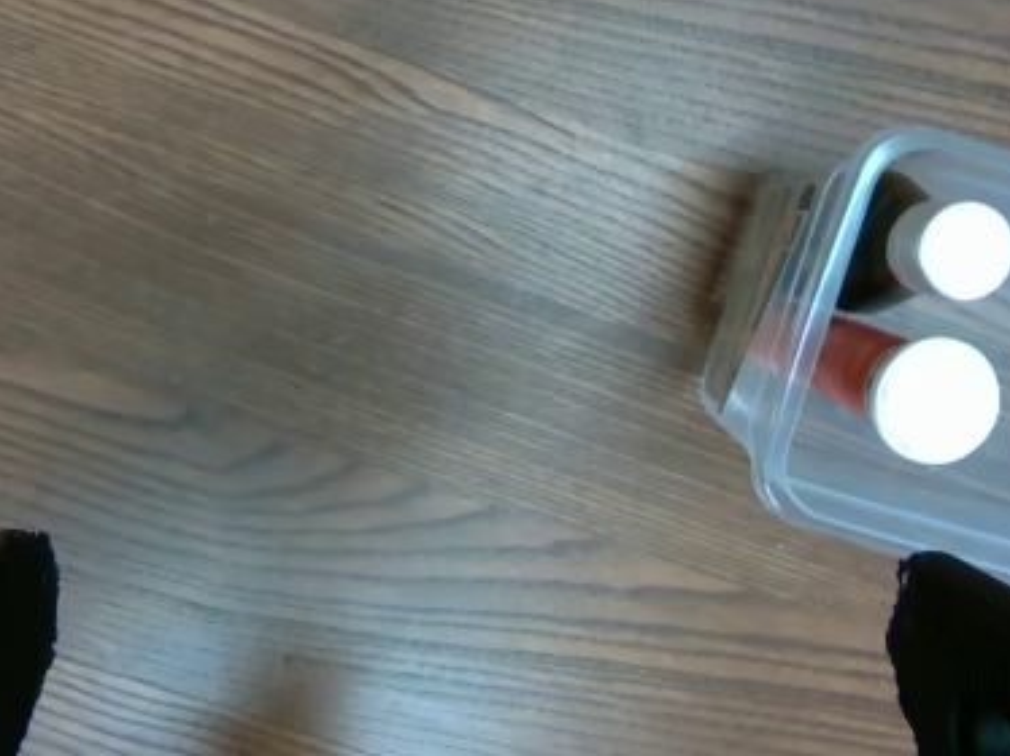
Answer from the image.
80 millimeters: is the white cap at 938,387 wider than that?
Nope.
